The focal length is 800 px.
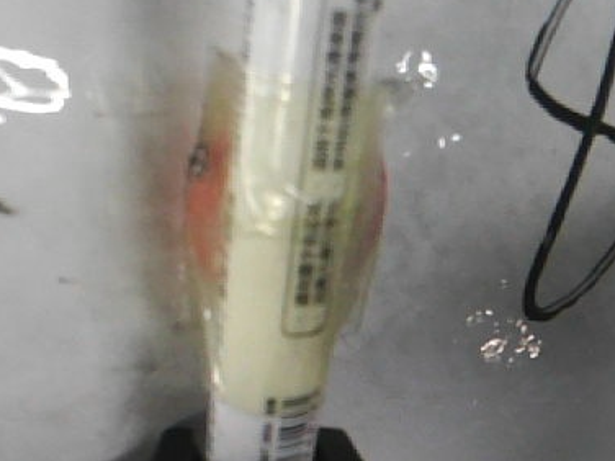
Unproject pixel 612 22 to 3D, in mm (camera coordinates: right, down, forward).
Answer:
(59, -40, 164)

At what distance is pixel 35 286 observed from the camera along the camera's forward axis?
9.9cm

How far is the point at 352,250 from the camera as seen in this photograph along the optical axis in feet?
0.298

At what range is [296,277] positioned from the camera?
8.3cm

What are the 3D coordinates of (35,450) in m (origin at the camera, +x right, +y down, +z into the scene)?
(-0.036, 0.029, 0.105)

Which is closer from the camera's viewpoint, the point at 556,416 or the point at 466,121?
the point at 466,121

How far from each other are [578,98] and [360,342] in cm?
6.6

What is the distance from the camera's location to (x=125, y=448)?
4.49 inches

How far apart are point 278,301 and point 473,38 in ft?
0.248

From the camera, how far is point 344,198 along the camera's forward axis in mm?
81

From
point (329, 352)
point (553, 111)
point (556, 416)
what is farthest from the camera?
point (556, 416)

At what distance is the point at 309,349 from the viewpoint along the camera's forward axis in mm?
87

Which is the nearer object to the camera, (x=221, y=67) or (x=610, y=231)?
(x=221, y=67)

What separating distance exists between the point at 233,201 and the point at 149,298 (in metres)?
0.032

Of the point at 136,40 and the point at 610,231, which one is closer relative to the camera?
the point at 136,40

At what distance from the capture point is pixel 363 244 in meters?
0.100

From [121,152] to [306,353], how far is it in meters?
0.036

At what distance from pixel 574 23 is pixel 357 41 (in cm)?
9.5

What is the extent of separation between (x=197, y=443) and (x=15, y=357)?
0.086ft

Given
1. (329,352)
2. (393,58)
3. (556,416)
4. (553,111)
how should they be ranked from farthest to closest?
(556,416)
(553,111)
(393,58)
(329,352)

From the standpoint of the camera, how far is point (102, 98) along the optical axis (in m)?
0.099

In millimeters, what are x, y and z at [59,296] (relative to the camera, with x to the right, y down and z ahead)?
(-32, 8, 101)

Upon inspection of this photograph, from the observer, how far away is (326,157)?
0.258 feet
